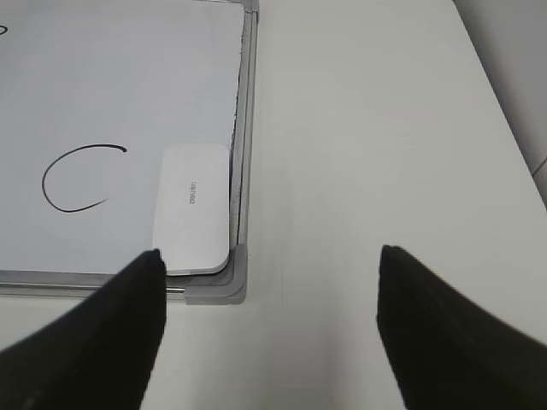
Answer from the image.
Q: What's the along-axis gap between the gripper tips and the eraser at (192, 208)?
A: About 21.6cm.
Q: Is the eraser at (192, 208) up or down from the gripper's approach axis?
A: Down.
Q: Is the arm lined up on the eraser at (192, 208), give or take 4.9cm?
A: Nope
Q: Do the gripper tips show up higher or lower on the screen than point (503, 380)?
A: Higher.
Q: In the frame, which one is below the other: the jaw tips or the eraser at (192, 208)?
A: The jaw tips.
